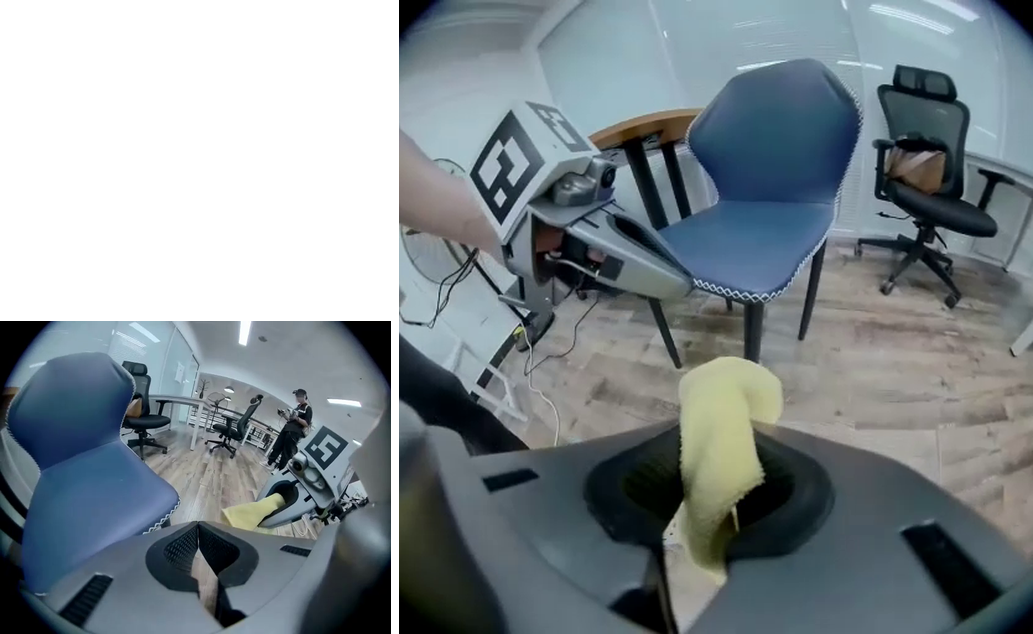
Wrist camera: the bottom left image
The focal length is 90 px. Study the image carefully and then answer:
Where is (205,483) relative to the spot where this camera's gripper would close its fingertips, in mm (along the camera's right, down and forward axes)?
(80, 9, 766)

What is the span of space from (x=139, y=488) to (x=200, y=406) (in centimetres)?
126.9

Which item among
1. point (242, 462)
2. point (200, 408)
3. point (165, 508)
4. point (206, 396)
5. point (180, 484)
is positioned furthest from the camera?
point (206, 396)

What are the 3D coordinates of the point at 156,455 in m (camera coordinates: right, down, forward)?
(-0.505, -0.272, 1.089)

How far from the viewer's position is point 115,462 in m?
0.203

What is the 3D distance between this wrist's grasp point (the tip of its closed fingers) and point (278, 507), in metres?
0.137

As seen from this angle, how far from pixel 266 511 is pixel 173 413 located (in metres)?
2.627

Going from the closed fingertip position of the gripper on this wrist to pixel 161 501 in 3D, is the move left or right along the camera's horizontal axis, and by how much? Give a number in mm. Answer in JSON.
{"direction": "left", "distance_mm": 67}

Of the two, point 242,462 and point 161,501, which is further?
point 242,462

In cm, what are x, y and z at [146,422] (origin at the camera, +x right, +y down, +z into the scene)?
(-43.6, -48.4, 69.0)

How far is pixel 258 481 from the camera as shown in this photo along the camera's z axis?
44.56 inches

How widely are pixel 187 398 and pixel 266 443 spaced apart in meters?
3.564

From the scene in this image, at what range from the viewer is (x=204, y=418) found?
304.9 centimetres

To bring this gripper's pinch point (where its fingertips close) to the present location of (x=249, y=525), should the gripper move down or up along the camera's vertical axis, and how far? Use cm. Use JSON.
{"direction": "down", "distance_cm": 2.4}

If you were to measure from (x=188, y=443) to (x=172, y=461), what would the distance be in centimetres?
71.7

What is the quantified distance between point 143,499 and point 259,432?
438.4 centimetres

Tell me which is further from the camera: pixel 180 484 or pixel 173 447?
pixel 173 447

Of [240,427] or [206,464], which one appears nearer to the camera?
[206,464]

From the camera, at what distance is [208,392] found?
8.233 ft

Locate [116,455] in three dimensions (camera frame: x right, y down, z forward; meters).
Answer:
(-0.242, -0.064, 0.225)

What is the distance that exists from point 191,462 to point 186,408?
2631 mm

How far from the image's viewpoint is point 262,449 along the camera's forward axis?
3118 millimetres

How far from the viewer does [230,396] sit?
3027mm

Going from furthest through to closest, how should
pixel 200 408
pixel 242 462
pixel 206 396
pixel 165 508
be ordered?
1. pixel 206 396
2. pixel 242 462
3. pixel 200 408
4. pixel 165 508

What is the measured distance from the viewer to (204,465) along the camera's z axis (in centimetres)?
112.4

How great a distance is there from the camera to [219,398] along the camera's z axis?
2.518 m

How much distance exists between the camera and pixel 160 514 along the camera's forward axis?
0.136 metres
